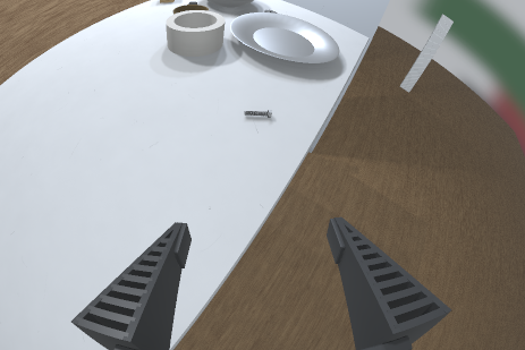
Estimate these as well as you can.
Please report the left/right offset of the bolt from the gripper. Give it in mm.
right by 5 mm
Tell me the sideways offset of the roll of tape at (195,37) relative to the end effector. Give it in mm.
left by 94 mm
gripper-frame offset to the plate at (285,37), in mm?
right by 65 mm; up by 102 mm; forward by 426 mm
How far must I push the gripper forward so the fingertips line up with the bolt, in mm?
205 mm
how much to nudge the hand left or right for the spot at pixel (230,71)
Give it in mm.
left by 37 mm
Does the spot at pixel (251,187) lie closer than 56 mm to the tips of the claw?
nope
